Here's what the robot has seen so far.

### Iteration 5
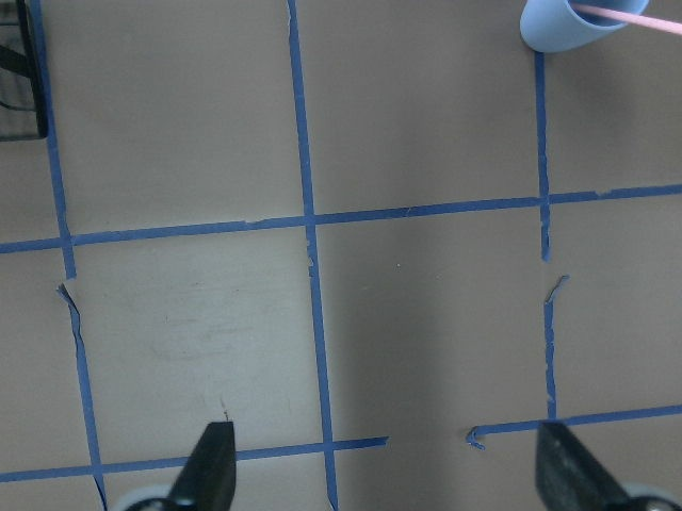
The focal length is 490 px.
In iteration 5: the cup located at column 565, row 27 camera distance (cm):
40.9

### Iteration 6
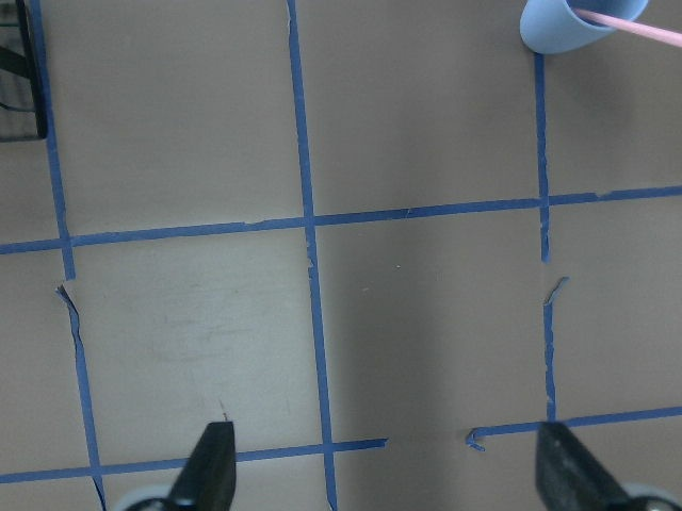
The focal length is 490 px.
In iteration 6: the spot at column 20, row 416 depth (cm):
50.3
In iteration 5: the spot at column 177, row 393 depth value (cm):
50.9
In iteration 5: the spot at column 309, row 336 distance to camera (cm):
51.0
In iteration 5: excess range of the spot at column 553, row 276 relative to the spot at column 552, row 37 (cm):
7.6
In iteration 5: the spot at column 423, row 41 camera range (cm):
48.5
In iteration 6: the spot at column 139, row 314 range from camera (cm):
49.8
